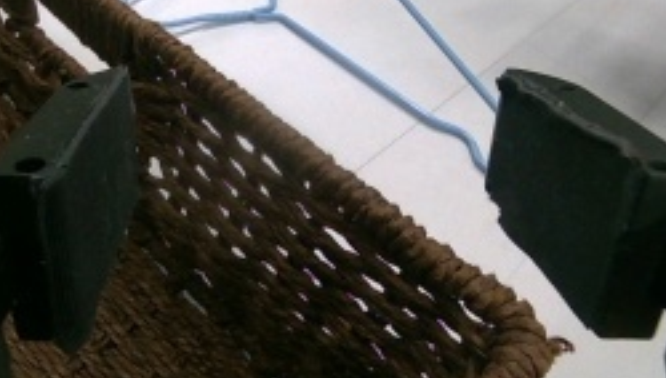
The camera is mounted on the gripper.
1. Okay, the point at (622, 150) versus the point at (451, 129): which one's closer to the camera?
point at (622, 150)
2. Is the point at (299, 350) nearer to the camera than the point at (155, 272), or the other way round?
point at (299, 350)
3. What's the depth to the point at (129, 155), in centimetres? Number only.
10.7
